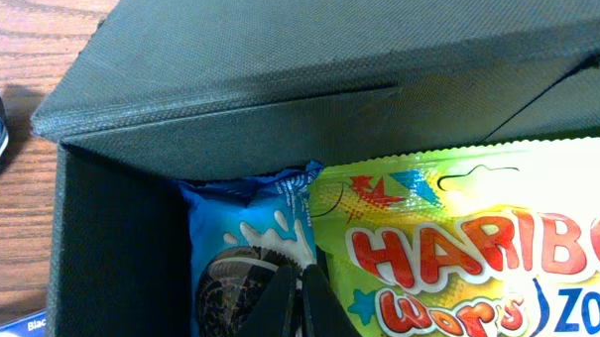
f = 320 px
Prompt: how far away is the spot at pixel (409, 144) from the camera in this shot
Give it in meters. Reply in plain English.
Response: Somewhere near 0.106 metres.

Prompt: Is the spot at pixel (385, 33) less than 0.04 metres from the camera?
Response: Nope.

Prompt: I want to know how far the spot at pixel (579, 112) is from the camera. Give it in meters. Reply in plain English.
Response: 0.100 metres from the camera.

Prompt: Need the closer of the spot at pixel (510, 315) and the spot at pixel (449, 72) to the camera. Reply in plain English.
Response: The spot at pixel (449, 72) sits closer.

